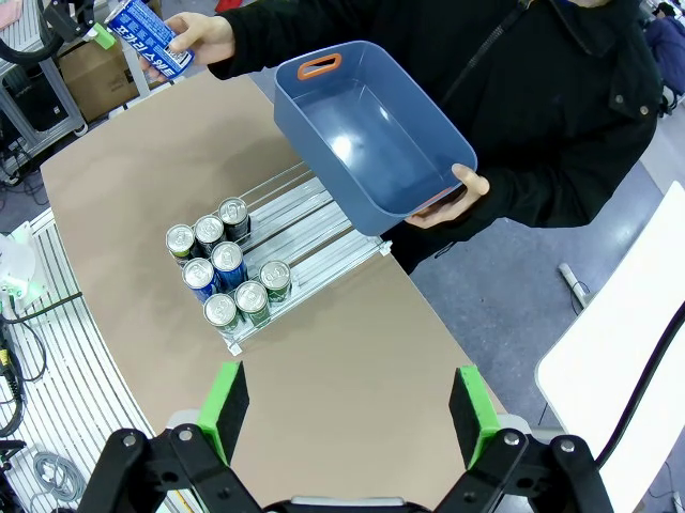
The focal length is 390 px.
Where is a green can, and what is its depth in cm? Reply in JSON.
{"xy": [250, 294], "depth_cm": 59.4}
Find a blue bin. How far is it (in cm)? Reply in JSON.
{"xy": [377, 141], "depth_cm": 60.1}
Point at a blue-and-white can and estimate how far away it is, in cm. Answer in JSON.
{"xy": [134, 21], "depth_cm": 35.4}
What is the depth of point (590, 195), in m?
0.562
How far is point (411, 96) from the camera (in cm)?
56.0
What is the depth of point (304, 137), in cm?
52.3
